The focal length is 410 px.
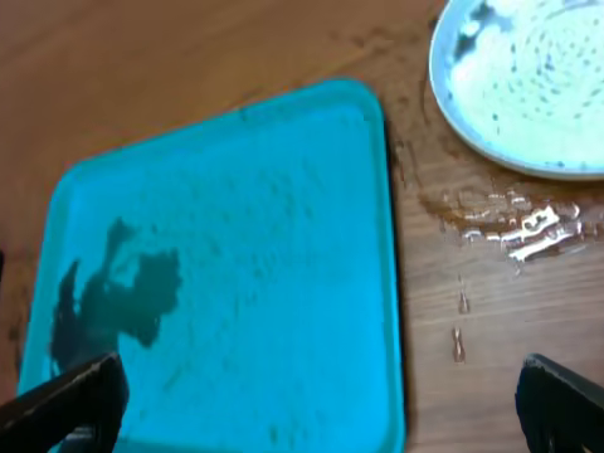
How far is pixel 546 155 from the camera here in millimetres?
239

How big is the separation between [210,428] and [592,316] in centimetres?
27.8

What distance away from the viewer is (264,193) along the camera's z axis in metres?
0.355

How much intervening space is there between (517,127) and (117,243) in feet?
1.269

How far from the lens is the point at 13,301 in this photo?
512mm

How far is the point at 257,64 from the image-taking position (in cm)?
40.6

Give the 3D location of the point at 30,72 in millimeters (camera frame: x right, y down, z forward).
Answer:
(-425, -242, 654)

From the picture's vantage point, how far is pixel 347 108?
0.333m

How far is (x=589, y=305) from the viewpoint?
22.2cm

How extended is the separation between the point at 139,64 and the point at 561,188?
1.582 ft

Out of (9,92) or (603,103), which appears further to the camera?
(9,92)

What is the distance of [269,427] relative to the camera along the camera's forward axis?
0.299 m

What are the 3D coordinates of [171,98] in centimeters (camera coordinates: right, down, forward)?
(-14.4, -14.2, 45.9)

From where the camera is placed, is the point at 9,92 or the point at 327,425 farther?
the point at 9,92

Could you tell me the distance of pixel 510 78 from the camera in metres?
0.263

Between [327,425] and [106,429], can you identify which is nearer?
[106,429]

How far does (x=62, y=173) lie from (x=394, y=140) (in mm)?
437

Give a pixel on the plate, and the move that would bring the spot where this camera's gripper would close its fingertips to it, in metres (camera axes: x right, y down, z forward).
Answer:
(588,78), offset (0.171, -0.125, 0.144)
